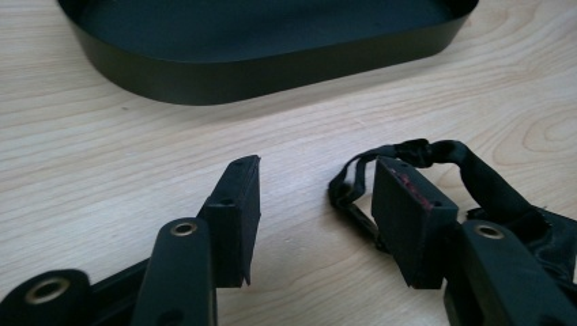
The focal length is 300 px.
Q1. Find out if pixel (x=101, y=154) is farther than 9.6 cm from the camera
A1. Yes.

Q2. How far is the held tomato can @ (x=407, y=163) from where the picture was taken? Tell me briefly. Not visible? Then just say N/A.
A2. N/A

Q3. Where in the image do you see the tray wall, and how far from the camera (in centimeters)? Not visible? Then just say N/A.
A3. (x=272, y=64), 15.8 cm

